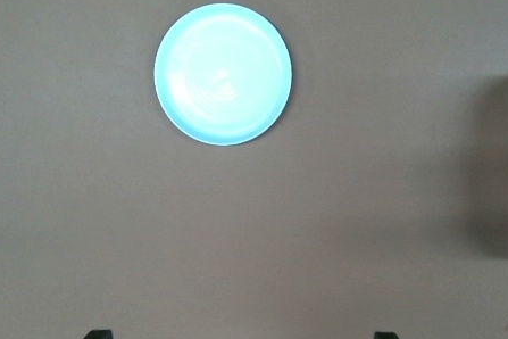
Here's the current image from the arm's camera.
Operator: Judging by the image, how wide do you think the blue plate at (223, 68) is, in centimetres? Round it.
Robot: 19 cm
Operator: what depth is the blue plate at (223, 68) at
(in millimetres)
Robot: 601 mm
